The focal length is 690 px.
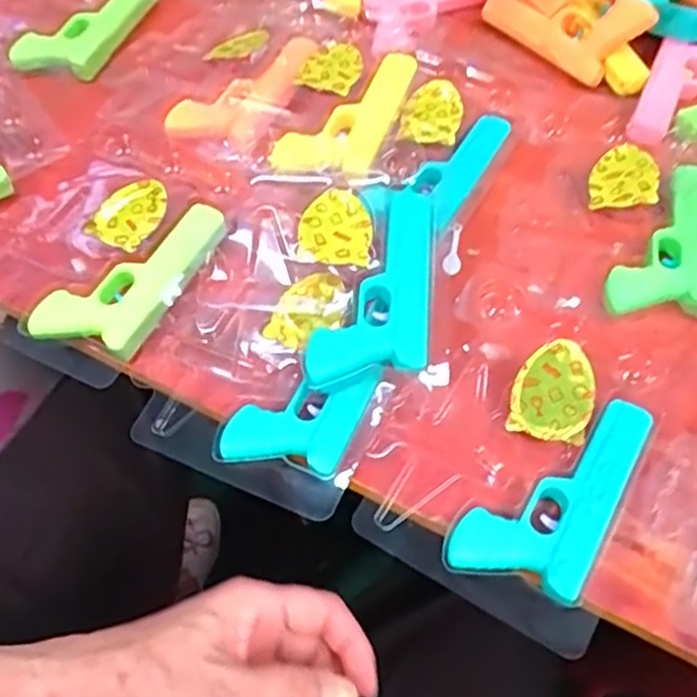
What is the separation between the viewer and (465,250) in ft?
1.417

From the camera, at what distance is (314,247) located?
37.3 centimetres

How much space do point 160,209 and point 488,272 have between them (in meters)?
0.202

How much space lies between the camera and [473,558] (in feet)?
1.050

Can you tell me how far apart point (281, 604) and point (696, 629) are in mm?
190

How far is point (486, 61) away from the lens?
49.4cm

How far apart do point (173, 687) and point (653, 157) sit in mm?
400

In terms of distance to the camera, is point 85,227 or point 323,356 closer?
point 323,356

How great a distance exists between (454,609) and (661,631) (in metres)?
0.161

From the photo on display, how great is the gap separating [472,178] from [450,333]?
0.110m

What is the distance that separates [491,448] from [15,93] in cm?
41.5

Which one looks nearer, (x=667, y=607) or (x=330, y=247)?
(x=667, y=607)

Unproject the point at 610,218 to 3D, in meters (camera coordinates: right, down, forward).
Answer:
(0.164, -0.081, 0.432)

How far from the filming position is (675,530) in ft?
1.106

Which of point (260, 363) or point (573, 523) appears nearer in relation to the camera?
point (573, 523)

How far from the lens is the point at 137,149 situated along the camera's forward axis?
45.9 cm

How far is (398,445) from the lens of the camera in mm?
357

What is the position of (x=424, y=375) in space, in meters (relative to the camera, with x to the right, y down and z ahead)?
(0.041, 0.015, 0.371)

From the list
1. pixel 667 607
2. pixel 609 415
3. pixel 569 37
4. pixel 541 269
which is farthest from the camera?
pixel 569 37

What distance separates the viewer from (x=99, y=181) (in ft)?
1.425

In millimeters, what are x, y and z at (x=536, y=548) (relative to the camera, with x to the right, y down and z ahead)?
(87, 93, 321)

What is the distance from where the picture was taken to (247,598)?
1.054 feet

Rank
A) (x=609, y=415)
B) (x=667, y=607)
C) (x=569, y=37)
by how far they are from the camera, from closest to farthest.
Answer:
(x=667, y=607)
(x=609, y=415)
(x=569, y=37)
